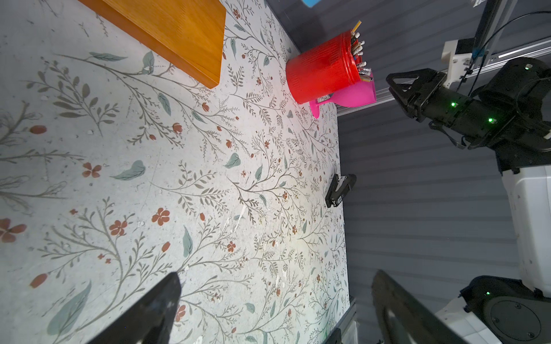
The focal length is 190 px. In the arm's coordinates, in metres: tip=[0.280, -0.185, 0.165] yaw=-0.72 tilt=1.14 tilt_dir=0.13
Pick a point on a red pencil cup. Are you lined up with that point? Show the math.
Red pencil cup: pixel (322, 70)
Spot straight below the gripper: (137, 260)
Offset right in the picture ≈ 0.259 m
Offset up in the picture ≈ 0.339 m
Picture right, in the arm's axes = (cos(yaw), sin(yaw)) = (cos(-0.72), sin(-0.72)) = (0.752, -0.659)
Picture up, in the arm's axes = (-sin(yaw), cos(yaw)) = (0.659, 0.752)
Move = offset right × picture right + offset up × picture up = 0.259 × (0.752, -0.659) + 0.339 × (0.659, 0.752) = (0.418, 0.084) m
New position = tip + move = (0.280, -0.185) + (0.418, 0.084) = (0.698, -0.101) m
Distance to move = √(0.418² + 0.084²) = 0.426 m
Lined up (within 0.02 m)? 0.426 ≥ 0.02, so no
